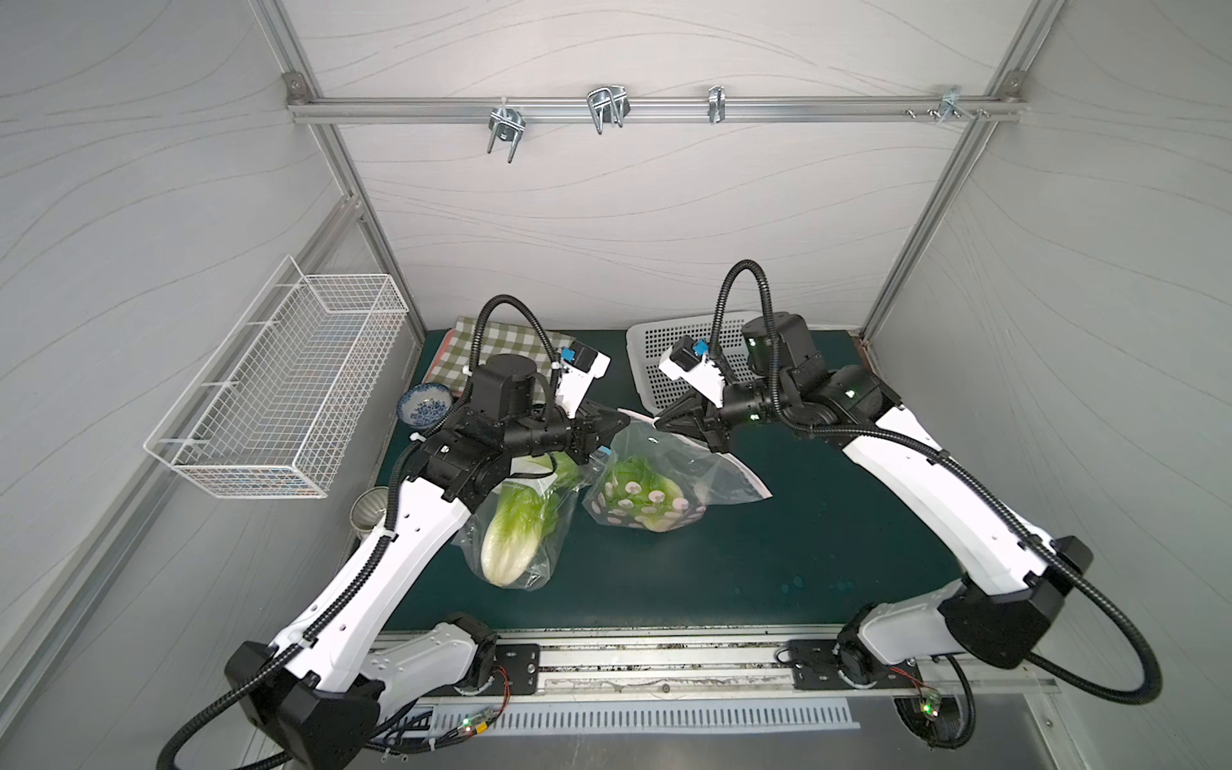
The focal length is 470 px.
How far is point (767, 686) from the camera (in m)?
0.74
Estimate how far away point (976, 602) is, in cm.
45.9
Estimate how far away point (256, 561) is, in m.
0.71
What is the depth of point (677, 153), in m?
0.91
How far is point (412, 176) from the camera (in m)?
0.94
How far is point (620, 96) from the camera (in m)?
0.77
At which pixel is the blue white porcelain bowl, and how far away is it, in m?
(427, 409), 1.067 m
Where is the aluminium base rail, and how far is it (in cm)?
(609, 662), 76.4 cm
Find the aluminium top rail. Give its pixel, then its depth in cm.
(637, 107), 79.3 cm
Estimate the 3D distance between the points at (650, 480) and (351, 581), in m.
0.46
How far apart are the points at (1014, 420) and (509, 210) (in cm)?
102.5
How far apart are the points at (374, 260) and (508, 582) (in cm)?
75.0
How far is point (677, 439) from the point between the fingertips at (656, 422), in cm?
3.7
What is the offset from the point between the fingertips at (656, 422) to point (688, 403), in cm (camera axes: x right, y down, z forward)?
3.7, -3.0, -5.4
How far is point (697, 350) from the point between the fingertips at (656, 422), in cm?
14.4
